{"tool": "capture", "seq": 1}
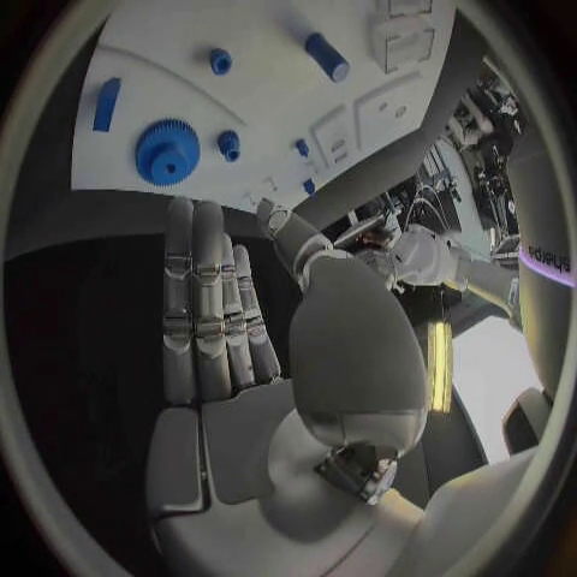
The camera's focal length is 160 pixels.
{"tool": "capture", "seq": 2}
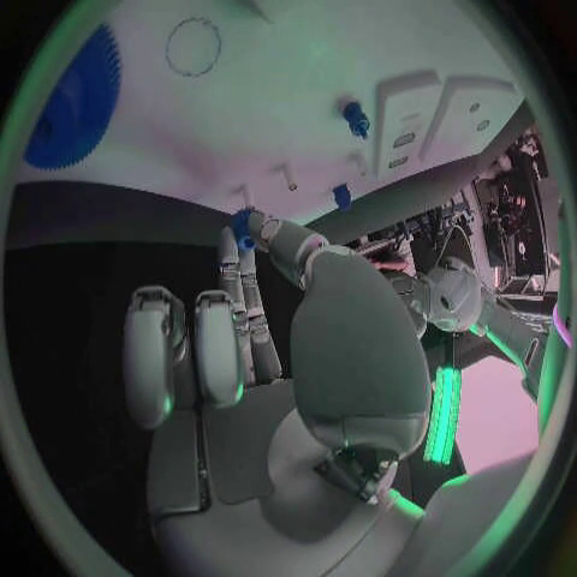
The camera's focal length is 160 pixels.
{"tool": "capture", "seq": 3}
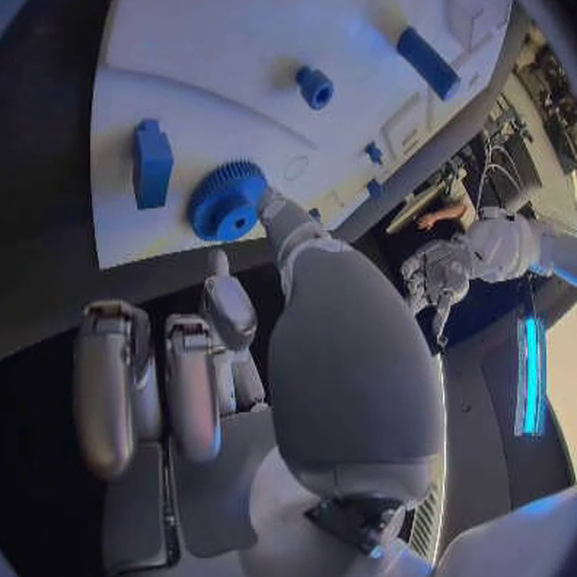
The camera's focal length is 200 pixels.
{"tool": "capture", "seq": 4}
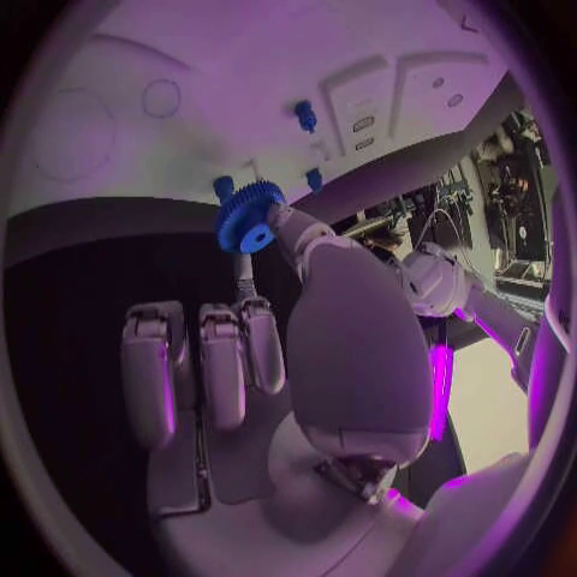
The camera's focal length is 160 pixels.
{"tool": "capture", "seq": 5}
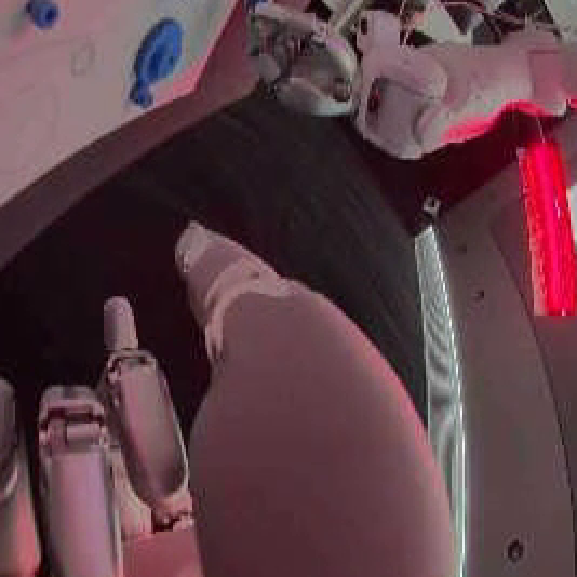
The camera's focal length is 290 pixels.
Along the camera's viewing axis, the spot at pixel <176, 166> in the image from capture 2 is 8.1 centimetres out.
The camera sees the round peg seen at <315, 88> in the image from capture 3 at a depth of 6.5 centimetres.
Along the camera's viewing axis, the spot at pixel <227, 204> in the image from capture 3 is 11.1 centimetres out.
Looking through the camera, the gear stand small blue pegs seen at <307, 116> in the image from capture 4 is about 9.5 centimetres away.
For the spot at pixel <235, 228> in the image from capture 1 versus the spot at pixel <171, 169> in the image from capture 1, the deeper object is the spot at pixel <235, 228> in the image from capture 1.
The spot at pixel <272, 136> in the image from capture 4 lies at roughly 11.9 centimetres from the camera.
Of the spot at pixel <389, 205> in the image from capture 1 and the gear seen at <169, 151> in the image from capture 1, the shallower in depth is the gear seen at <169, 151> in the image from capture 1.
